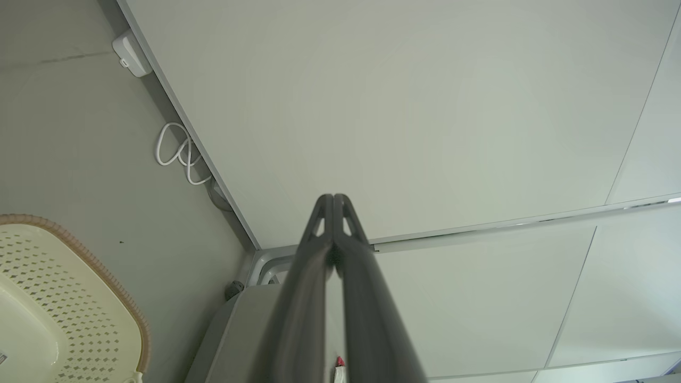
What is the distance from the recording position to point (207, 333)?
653mm

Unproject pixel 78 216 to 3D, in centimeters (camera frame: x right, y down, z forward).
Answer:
(-48.6, 6.4, 46.1)

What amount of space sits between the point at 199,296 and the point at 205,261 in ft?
0.328

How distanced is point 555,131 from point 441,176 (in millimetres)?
308

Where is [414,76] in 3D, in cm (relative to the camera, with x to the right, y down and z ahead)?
(17.6, -25.2, 61.8)

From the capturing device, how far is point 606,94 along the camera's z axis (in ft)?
1.998

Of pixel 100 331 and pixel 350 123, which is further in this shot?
pixel 350 123

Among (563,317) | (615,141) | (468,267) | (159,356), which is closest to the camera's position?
(159,356)

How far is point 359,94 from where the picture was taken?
0.647m

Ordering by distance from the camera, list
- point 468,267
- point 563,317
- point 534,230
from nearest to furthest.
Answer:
point 534,230
point 468,267
point 563,317

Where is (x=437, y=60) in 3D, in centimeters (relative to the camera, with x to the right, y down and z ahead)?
(22.4, -28.0, 59.6)

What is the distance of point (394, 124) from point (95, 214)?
2.257 ft

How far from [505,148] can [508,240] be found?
1.154 feet

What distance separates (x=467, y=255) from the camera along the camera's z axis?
3.013ft

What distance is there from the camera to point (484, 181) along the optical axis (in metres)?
0.765

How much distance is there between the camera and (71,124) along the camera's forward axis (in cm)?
47.6

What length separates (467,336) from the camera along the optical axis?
3.889ft

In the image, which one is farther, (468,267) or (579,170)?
(468,267)

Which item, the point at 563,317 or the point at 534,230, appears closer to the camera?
the point at 534,230

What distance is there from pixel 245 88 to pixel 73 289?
0.509m

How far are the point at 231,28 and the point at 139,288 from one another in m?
0.612

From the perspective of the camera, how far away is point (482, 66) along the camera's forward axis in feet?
1.955

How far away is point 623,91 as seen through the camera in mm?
603
